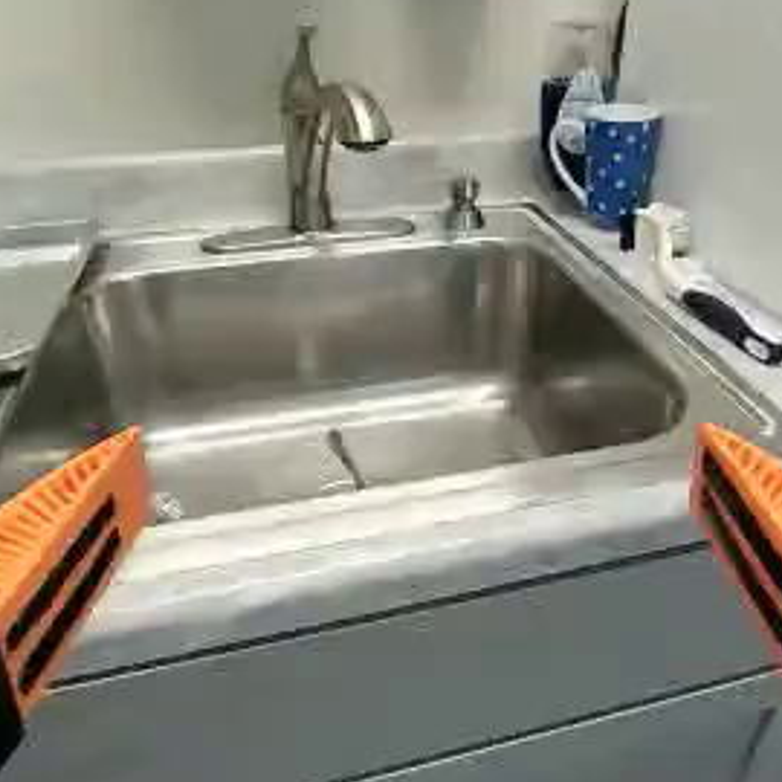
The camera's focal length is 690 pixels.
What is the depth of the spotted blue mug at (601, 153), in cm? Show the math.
Real size ≈ 13.0 cm
Endpoints: (589, 212), (612, 104)
Size in pixels = √((612 - 589)² + (212 - 104)²) = 110 px
Distance = focal length · real size / size in pixels = 690 · 13.0 / 110 = 81.5 cm
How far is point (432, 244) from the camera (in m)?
0.841
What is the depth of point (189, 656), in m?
0.400
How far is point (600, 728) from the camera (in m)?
0.533
